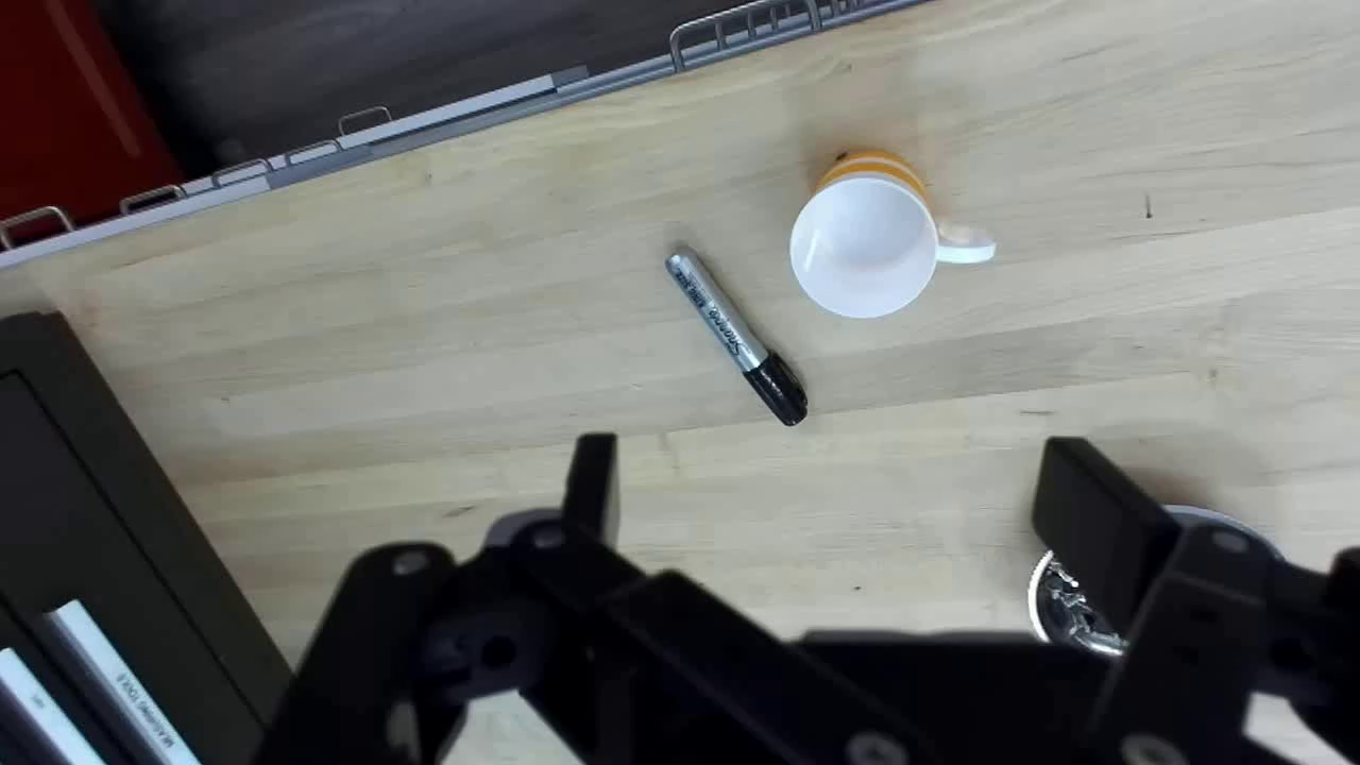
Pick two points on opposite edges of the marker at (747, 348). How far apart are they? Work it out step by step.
Real span ≈ 13.8 cm
Edge pixels: (672, 254), (803, 418)
Span in the image = √((803 - 672)² + (418 - 254)²) = 210 px
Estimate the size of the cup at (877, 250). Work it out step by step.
Real span ≈ 7.5 cm
Edge pixels: (826, 309), (926, 195)
Span in the image = √((926 - 826)² + (309 - 195)²) = 152 px
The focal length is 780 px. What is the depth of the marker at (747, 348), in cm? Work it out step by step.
Depth = focal length × real span / span in the image = 780 × 13.8 / 210 = 51.3 cm
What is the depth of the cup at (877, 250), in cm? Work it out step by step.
Depth = focal length × real span / span in the image = 780 × 7.5 / 152 = 38.5 cm
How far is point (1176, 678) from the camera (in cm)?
8.1
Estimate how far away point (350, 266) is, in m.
0.58
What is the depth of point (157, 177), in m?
1.45
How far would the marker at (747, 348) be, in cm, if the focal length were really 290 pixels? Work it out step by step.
Depth = focal length × real span / span in the image = 290 × 13.8 / 210 = 19.1 cm
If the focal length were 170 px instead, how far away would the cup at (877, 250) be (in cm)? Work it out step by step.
Depth = focal length × real span / span in the image = 170 × 7.5 / 152 = 8.4 cm
